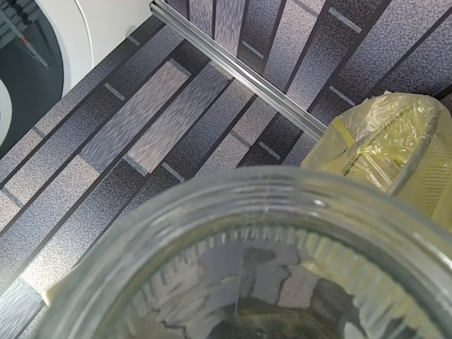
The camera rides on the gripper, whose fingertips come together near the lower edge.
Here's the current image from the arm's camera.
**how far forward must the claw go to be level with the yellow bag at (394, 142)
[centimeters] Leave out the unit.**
35.7

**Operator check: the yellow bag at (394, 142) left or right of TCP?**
right

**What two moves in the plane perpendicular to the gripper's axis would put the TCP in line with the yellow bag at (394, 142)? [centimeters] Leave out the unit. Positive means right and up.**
[23.9, -8.6]

